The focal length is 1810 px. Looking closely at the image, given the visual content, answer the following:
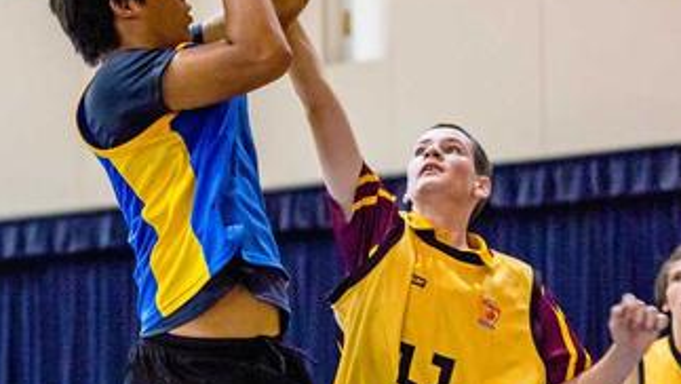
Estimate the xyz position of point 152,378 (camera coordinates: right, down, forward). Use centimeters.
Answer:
(-43, 43, 415)

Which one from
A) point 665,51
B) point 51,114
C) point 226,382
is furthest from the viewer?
point 51,114

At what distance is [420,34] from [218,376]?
8745mm

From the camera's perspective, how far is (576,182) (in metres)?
12.2

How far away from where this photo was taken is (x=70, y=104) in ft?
45.5

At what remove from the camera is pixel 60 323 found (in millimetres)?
14137

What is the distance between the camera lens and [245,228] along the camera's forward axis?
4168 mm

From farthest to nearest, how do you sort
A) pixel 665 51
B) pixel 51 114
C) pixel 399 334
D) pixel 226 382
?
pixel 51 114 → pixel 665 51 → pixel 399 334 → pixel 226 382

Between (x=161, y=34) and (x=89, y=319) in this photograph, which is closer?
(x=161, y=34)

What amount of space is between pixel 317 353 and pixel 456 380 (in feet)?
27.1

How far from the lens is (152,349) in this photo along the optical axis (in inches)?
165

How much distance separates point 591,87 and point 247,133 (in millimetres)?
7900

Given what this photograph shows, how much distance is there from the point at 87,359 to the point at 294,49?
31.6 ft

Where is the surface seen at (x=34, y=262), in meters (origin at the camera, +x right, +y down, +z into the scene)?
(-2.41, 0.56, 14.26)

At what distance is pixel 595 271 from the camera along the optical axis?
1225 cm

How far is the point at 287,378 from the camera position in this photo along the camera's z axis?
13.7ft

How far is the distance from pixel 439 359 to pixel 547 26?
760cm

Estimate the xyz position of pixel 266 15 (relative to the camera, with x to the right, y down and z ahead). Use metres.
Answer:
(-0.16, -0.39, 3.99)

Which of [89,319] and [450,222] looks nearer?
[450,222]

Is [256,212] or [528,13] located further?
[528,13]

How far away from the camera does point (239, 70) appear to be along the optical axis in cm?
397

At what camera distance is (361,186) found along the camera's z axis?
5.02 m

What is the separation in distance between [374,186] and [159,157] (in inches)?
38.5
